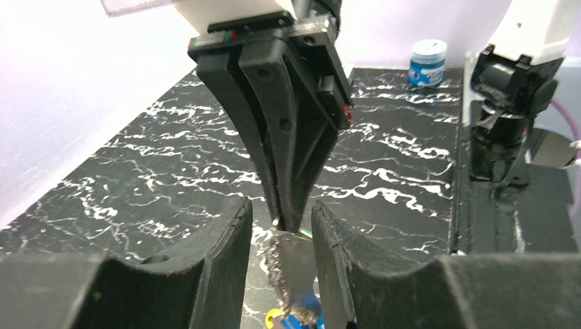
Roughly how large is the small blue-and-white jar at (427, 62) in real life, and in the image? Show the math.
Actual span ≈ 9.5 cm
Opposite edges: (424, 86), (430, 39)
Span in the image = √((430 - 424)² + (86 - 39)²) = 47 px
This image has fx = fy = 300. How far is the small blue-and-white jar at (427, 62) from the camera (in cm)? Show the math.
Distance = focal length · actual span / span in the image = 300 · 9.5 / 47 = 60.6 cm
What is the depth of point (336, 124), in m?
0.205
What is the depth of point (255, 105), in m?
0.165
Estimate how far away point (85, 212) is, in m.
0.516
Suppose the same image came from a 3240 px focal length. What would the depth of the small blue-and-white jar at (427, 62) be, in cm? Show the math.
Distance = focal length · actual span / span in the image = 3240 · 9.5 / 47 = 654.9 cm
